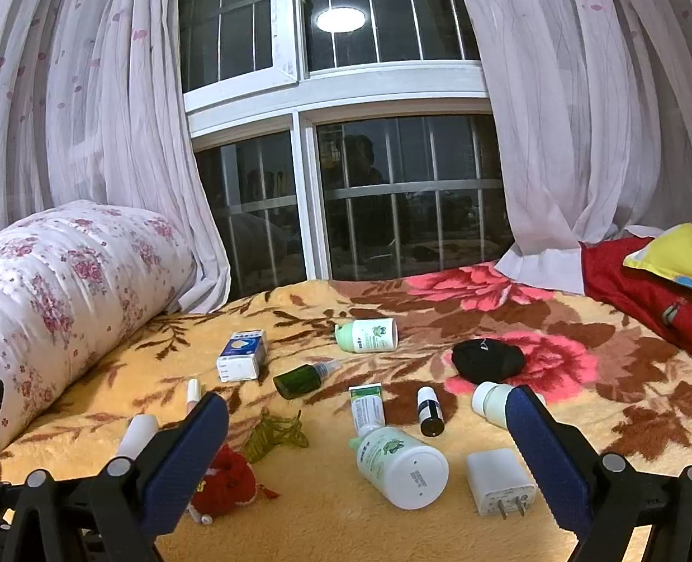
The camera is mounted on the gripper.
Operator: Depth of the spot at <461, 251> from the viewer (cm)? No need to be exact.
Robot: about 83 cm
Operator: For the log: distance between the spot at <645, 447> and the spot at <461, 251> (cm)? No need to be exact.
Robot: about 70 cm
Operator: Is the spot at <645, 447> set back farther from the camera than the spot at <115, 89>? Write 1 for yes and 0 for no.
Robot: 0
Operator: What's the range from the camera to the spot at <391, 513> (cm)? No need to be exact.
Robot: about 19 cm
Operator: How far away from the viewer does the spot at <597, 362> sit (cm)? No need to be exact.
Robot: about 34 cm
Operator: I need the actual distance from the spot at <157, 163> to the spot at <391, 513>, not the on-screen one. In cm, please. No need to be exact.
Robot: about 81 cm
